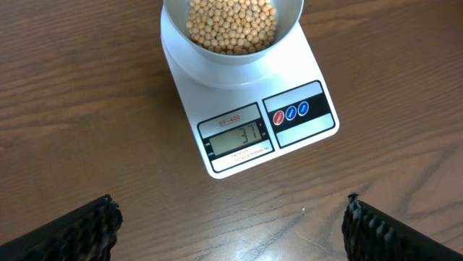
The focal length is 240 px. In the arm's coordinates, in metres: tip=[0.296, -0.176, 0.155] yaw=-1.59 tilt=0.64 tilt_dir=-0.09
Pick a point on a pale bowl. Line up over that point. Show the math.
Pale bowl: pixel (231, 30)
Where the gripper would land: (224, 188)
Error right in the picture ≈ 0.003 m
Error up in the picture ≈ 0.150 m
Picture right, in the arm's axes = (cos(yaw), sin(yaw)) = (cos(-1.59), sin(-1.59)) = (-0.019, -1.000)
Picture up, in the arm's axes = (-sin(yaw), cos(yaw)) = (1.000, -0.019)
Move = error right * picture right + error up * picture up = 0.003 * (-0.019, -1.000) + 0.150 * (1.000, -0.019) = (0.150, -0.006) m
Goal = tip + move = (0.296, -0.176) + (0.150, -0.006) = (0.446, -0.182) m
Distance to move = sqrt(0.150^2 + (-0.006)^2) = 0.150 m
Already lined up (within 0.02 m)? 0.150 >= 0.02, so no
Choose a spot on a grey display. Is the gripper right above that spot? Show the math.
Grey display: pixel (239, 138)
Where the gripper would land: (224, 188)
Error right in the picture ≈ 0.014 m
Error up in the picture ≈ 0.053 m
Picture right, in the arm's axes = (cos(yaw), sin(yaw)) = (cos(-1.59), sin(-1.59)) = (-0.019, -1.000)
Picture up, in the arm's axes = (-sin(yaw), cos(yaw)) = (1.000, -0.019)
Move = error right * picture right + error up * picture up = 0.014 * (-0.019, -1.000) + 0.053 * (1.000, -0.019) = (0.053, -0.015) m
Goal = tip + move = (0.296, -0.176) + (0.053, -0.015) = (0.349, -0.191) m
Distance to move = sqrt(0.053^2 + (-0.015)^2) = 0.055 m
Lined up (within 0.02 m)? 0.055 >= 0.02, so no
